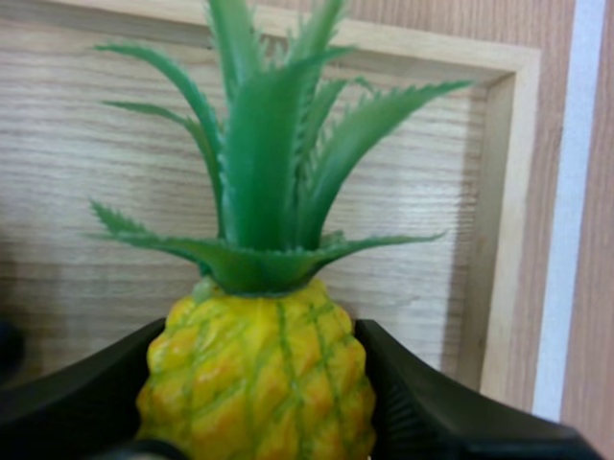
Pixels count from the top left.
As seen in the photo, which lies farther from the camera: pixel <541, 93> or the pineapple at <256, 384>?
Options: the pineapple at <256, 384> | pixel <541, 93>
pixel <541, 93>
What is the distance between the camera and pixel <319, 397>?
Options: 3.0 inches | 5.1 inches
3.0 inches
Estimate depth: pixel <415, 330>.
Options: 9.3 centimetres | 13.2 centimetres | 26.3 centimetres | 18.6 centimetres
13.2 centimetres
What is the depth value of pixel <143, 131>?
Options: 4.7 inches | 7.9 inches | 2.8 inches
4.7 inches
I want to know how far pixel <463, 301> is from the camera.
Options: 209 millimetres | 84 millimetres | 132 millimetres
132 millimetres
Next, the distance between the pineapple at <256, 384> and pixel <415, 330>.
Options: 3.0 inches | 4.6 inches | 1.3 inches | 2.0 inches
3.0 inches
